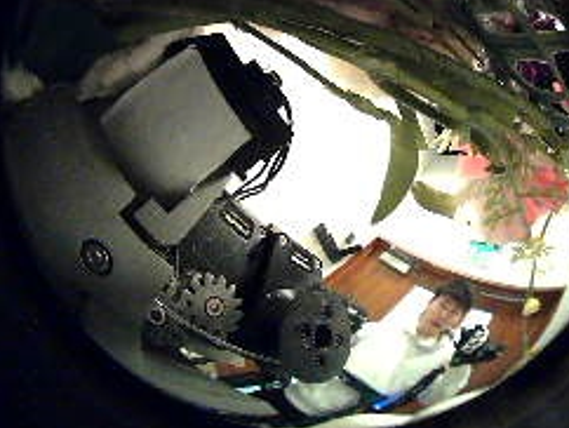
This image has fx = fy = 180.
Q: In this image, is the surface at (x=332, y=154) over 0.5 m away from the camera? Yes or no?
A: yes
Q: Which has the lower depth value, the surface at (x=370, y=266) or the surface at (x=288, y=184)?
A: the surface at (x=288, y=184)
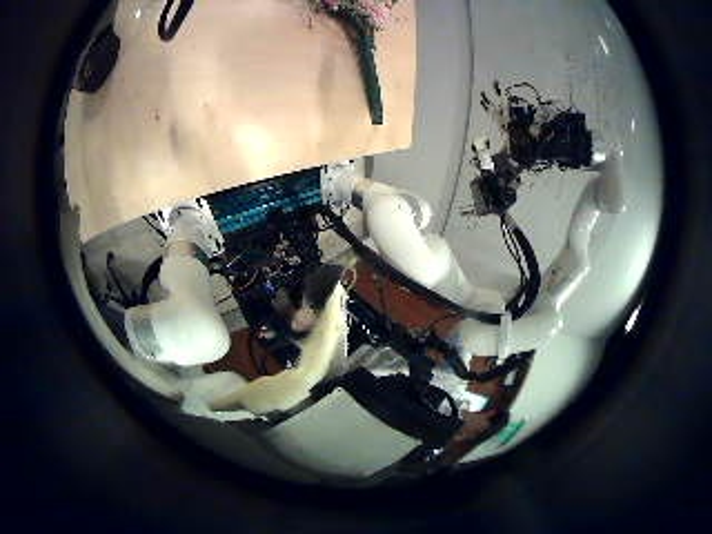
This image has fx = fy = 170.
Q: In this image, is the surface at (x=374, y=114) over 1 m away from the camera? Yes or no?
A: no
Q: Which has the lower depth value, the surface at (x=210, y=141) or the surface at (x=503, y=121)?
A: the surface at (x=503, y=121)
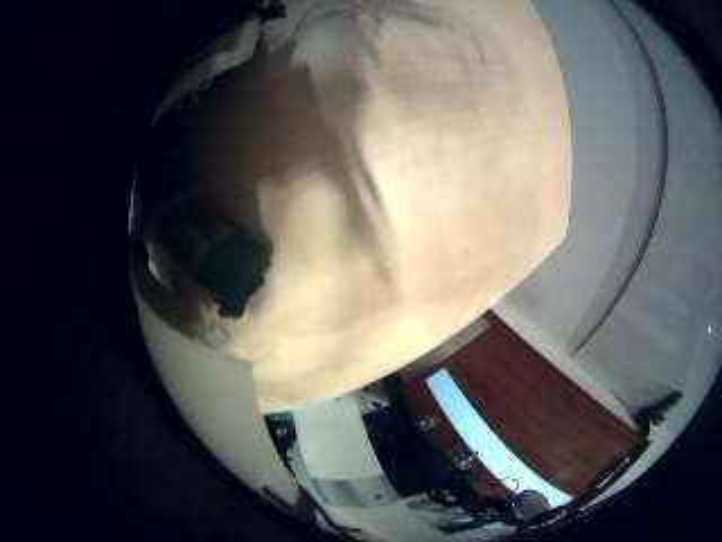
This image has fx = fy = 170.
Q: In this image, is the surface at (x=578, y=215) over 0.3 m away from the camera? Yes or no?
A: yes
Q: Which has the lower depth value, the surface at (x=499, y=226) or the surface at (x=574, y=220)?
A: the surface at (x=499, y=226)
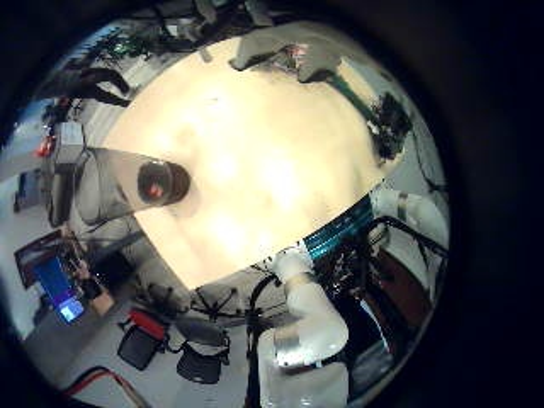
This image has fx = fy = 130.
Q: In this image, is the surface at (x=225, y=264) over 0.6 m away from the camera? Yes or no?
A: no
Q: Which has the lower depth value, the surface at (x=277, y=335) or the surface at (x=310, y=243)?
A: the surface at (x=277, y=335)
